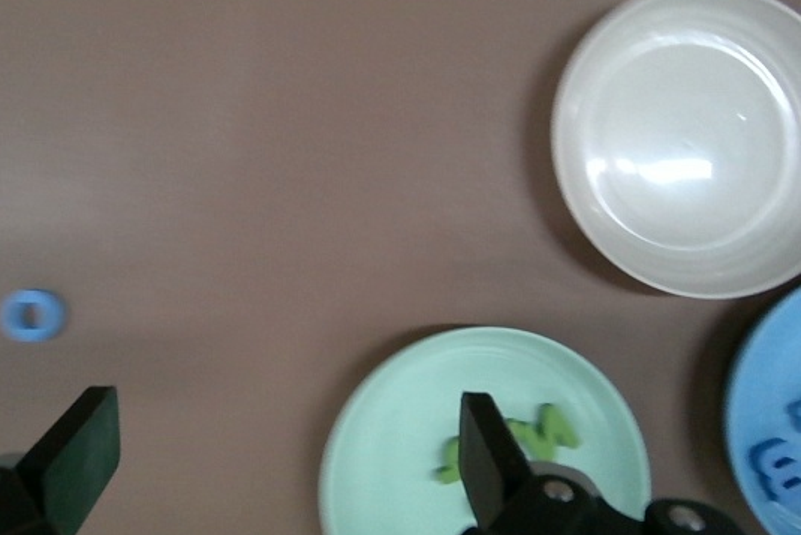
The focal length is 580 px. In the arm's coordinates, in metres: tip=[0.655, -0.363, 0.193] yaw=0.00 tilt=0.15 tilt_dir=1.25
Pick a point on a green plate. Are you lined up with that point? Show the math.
Green plate: at (387, 499)
Spot straight below the gripper: (295, 318)
Offset right in the image ≈ 0.055 m
Offset up in the image ≈ -0.111 m
Image right, in the arm's axes = (cos(yaw), sin(yaw)) = (cos(0.00), sin(0.00)) = (1.000, 0.000)
Image up, in the arm's axes = (-sin(yaw), cos(yaw)) = (0.000, 1.000)
Move = offset right × image right + offset up × image up = 0.055 × (1.000, 0.000) + (-0.111) × (0.000, 1.000) = (0.055, -0.111) m
Goal = tip + move = (0.655, -0.363) + (0.055, -0.111) = (0.710, -0.474) m
Distance to move = √(0.055² + (-0.111)²) = 0.124 m
Lined up (within 0.02 m)? 0.124 ≥ 0.02, so no
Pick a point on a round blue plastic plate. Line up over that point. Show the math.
Round blue plastic plate: at (762, 406)
Spot straight below the gripper: (295, 318)
Offset right in the image ≈ 0.296 m
Offset up in the image ≈ -0.063 m
Image right, in the arm's axes = (cos(yaw), sin(yaw)) = (cos(0.00), sin(0.00)) = (1.000, 0.000)
Image up, in the arm's axes = (-sin(yaw), cos(yaw)) = (0.000, 1.000)
Move = offset right × image right + offset up × image up = 0.296 × (1.000, 0.000) + (-0.063) × (0.000, 1.000) = (0.296, -0.063) m
Goal = tip + move = (0.655, -0.363) + (0.296, -0.063) = (0.951, -0.426) m
Distance to move = √(0.296² + (-0.063)²) = 0.303 m
Lined up to begin with (within 0.02 m)? 0.303 ≥ 0.02, so no
